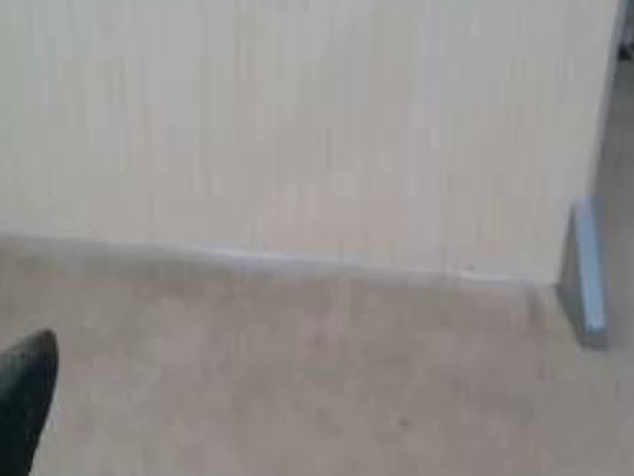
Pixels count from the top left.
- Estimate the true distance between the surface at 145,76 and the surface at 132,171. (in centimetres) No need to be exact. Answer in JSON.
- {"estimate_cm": 12}
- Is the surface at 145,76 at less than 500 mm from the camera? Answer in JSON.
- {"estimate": false}
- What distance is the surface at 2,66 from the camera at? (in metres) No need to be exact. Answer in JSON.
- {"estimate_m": 1.04}
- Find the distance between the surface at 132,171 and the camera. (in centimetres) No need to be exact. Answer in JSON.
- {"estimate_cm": 108}
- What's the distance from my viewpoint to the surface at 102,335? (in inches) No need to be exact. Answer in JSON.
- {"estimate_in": 36}
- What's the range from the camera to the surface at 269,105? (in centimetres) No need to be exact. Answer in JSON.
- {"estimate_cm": 103}
